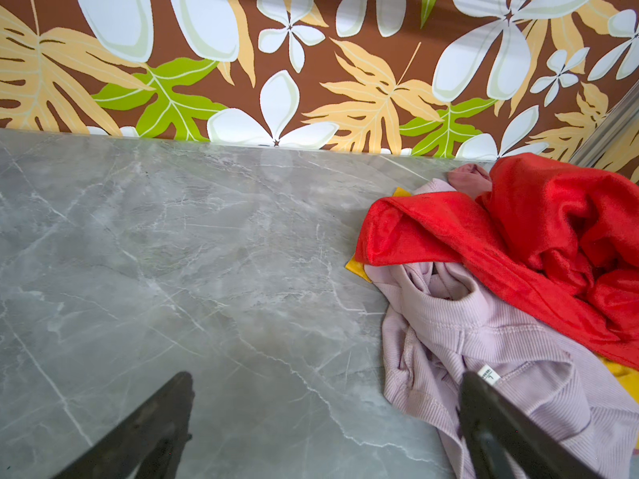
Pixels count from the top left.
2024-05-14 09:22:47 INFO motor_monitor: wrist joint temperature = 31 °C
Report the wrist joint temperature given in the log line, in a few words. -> 31 °C
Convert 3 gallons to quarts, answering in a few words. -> 12 quarts
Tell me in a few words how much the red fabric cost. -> Can't tell from the photo.
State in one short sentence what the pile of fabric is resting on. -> The pile of fabric is on a grey marble-patterned surface.
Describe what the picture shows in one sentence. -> A pile of red, lilac and yellow fabric items lies on a grey marble-patterned surface, in front of a brown backdrop with a leaf and flower print, with two dark gripper fingers at the bottom edge.
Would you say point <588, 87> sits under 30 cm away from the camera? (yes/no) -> No
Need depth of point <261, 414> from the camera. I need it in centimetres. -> 21.1 cm
